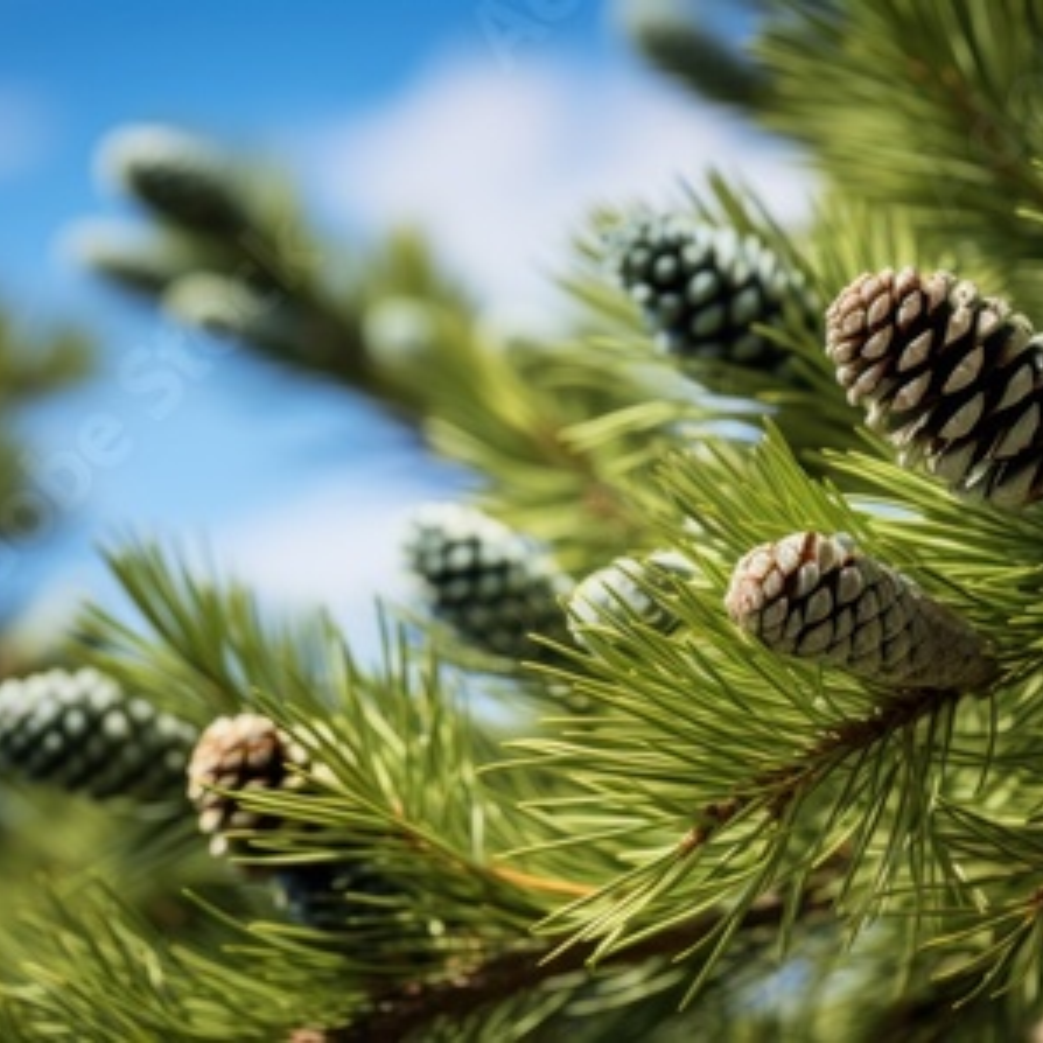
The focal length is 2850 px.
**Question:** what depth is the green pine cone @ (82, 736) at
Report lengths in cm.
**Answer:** 66 cm

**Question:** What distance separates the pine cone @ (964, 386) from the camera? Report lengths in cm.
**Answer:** 52 cm

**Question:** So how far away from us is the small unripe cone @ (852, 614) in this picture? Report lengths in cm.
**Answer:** 51 cm

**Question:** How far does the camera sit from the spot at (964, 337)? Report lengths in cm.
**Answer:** 52 cm

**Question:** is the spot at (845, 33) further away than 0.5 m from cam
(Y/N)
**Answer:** Y

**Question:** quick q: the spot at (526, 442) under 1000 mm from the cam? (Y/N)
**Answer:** Y

